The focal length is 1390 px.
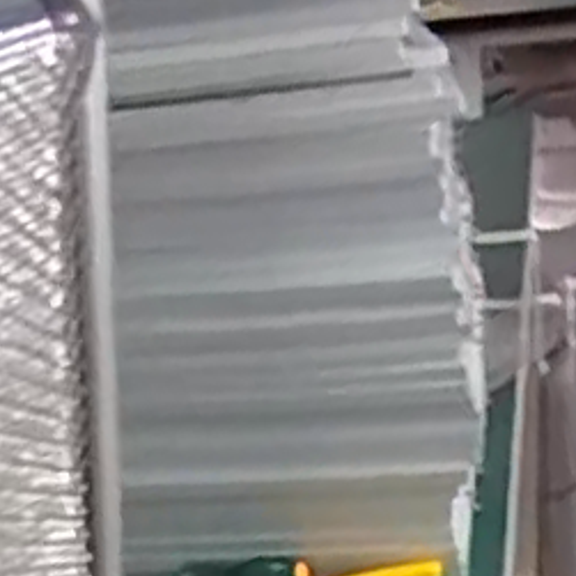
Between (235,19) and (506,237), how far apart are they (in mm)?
662

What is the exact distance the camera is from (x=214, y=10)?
70.5 centimetres

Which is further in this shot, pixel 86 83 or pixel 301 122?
pixel 301 122

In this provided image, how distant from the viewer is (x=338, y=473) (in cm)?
72.0

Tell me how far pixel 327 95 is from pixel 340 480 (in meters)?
0.195

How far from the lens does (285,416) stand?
28.38 inches

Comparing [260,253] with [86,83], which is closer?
[86,83]

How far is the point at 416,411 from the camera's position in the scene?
70.6 centimetres

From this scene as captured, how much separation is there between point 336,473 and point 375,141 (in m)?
0.171

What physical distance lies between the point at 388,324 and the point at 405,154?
0.084 meters

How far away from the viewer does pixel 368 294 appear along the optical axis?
69.6 cm

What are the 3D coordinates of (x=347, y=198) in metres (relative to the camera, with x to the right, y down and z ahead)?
(0.029, -0.044, 0.696)

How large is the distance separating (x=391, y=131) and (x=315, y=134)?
38mm

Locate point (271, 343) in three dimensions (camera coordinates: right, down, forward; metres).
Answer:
(-0.008, 0.028, 0.717)

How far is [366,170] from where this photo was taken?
698 millimetres

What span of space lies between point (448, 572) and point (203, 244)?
212 millimetres

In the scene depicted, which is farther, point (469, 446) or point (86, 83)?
point (469, 446)

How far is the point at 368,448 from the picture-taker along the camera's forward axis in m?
0.717

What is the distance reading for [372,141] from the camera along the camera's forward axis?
0.698 meters

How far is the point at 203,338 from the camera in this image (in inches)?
28.13

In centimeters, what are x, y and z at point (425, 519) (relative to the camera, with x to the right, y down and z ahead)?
(7.2, 12.0, 71.7)
